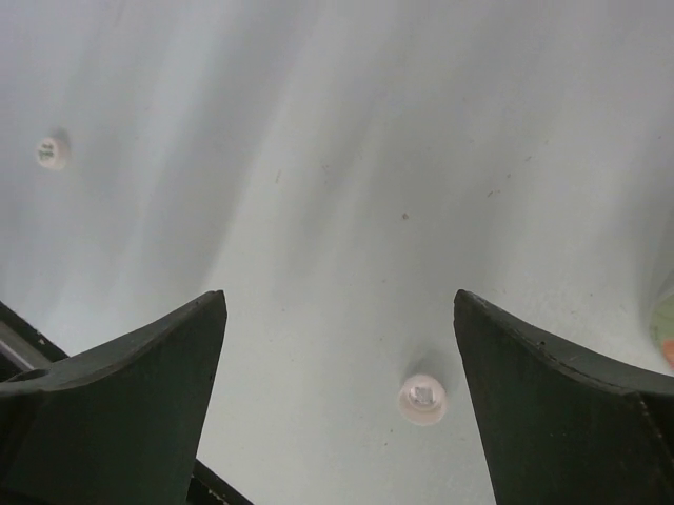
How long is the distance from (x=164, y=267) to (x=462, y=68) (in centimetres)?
28.3

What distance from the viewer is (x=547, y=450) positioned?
0.08m

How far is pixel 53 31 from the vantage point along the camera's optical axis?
16.46 inches

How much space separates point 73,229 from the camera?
15.54 inches

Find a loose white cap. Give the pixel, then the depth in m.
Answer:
(422,399), 0.276 m

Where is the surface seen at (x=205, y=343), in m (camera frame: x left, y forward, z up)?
(0.043, 0.129, -0.028)

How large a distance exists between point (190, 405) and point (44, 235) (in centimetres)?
39.2

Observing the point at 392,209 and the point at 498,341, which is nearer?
the point at 498,341

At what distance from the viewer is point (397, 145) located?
291mm

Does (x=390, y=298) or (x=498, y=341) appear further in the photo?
(x=390, y=298)

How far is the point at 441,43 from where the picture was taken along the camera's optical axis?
284mm

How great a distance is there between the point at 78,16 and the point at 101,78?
0.08m

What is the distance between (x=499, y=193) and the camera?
267mm

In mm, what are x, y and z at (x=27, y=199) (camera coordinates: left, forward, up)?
(323, 419, 57)

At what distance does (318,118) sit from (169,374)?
25.0cm

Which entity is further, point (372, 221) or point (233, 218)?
point (233, 218)

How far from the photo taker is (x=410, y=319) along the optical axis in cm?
28.2

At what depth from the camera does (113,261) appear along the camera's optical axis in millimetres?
376
